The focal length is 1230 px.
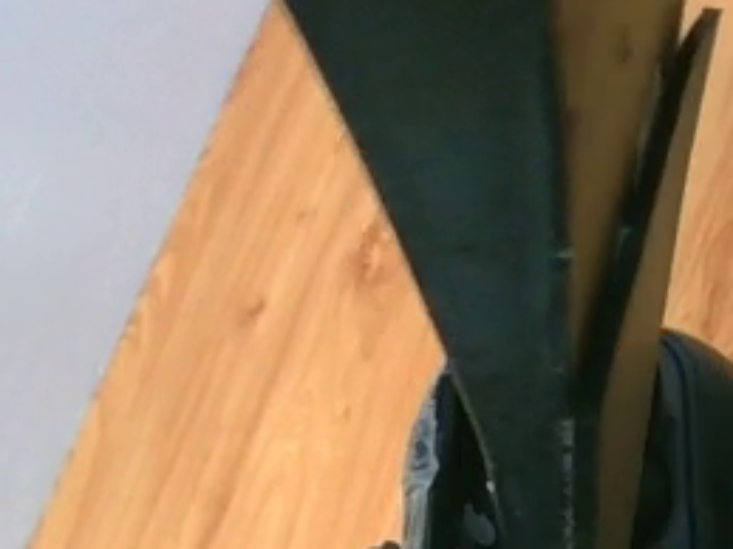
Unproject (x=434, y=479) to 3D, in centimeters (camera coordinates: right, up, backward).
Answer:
(0.8, -2.5, -14.7)

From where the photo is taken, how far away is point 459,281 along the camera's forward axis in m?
0.09

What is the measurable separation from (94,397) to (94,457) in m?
0.04

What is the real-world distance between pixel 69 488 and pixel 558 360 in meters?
0.57

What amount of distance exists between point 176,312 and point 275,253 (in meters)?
0.06

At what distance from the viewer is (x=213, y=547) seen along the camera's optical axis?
553mm

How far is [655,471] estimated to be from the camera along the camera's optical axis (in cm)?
14.0

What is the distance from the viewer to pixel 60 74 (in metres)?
0.64

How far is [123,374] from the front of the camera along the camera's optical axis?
65.2cm

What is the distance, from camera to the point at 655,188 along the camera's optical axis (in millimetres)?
107

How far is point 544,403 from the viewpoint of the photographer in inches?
3.62

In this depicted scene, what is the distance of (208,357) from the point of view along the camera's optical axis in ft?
2.04

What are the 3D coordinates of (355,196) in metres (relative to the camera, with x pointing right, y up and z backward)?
(-0.005, 0.037, -0.625)

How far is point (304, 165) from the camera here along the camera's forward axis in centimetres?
65.9

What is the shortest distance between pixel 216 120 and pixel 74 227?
117mm

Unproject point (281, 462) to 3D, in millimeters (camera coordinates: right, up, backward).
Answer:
(-38, -87, -559)
